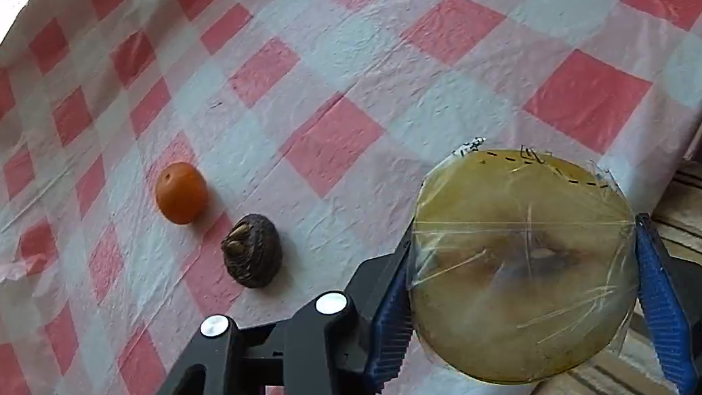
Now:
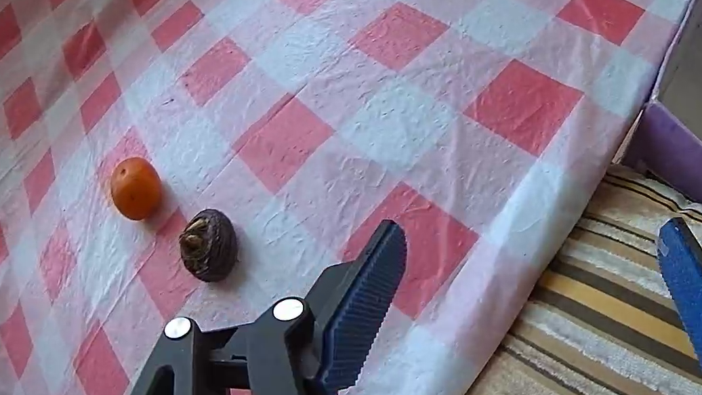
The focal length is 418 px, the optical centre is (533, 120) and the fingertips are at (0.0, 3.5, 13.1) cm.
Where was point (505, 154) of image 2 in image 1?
[567, 151]
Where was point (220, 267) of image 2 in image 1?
[263, 273]
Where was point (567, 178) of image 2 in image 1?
[635, 177]
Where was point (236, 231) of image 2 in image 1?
[281, 236]
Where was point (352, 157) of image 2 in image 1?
[404, 158]
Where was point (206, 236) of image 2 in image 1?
[249, 242]
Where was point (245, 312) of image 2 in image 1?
[287, 314]
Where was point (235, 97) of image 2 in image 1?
[283, 98]
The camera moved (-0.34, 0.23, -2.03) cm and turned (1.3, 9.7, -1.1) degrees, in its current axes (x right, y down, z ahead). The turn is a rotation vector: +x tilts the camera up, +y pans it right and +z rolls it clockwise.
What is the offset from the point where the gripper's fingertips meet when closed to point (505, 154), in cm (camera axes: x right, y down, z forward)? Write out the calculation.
In image 1: (567, 151)
Lens distortion: too large to triangulate
Estimated depth ≈ 24.0 cm
Right of the camera = (x - centre x) * depth / focal length = (505 - 533) * 24.0 / 418 = -1.6 cm
Down from the camera = (y - centre y) * depth / focal length = (154 - 120) * 24.0 / 418 = 2.0 cm
From the fingertips = (right, down, depth) - fingertips = (-1.6, 2.0, 24.0) - (0.0, 3.5, 13.1) = (-1.6, -1.5, 10.9) cm
Is that point where the fingertips would close? no
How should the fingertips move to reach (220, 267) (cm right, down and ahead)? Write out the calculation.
In image 1: (263, 273)
Lens distortion: too large to triangulate
Estimated depth ≈ 16.6 cm
Right of the camera ≈ -16.6 cm
Down from the camera ≈ 7.8 cm
From the fingertips = (right, down, depth) - fingertips = (-16.6, 7.8, 16.6) - (0.0, 3.5, 13.1) = (-16.6, 4.3, 3.5) cm
Is that point where the fingertips would close? no
